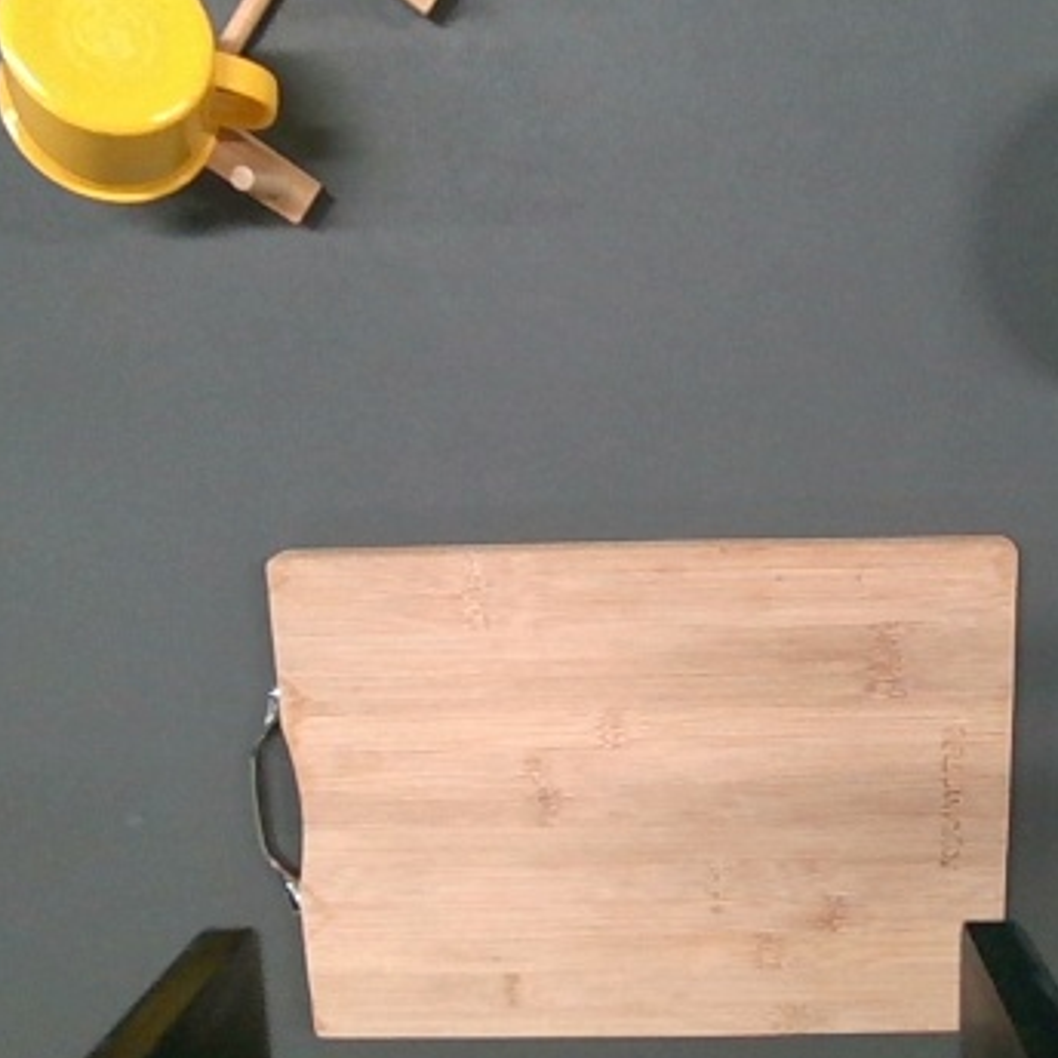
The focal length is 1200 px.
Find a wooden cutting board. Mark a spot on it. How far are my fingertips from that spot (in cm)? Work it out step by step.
Where the fingertips would meet: pixel (617, 1002), depth ≈ 16.4 cm
Wooden cutting board: pixel (632, 785), depth ≈ 54.5 cm
Forward = object depth - fingertip depth = 54.5 - 16.4 = 38.1 cm
Right of the fingertips ≈ -1.7 cm
Down from the fingertips ≈ 4.5 cm
Distance = √(forward² + right² + down²) = √(38.1² + (-1.7)² + 4.5²) = 38.4 cm
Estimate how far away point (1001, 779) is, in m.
0.542
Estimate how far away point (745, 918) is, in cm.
55.8
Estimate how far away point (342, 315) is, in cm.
51.5
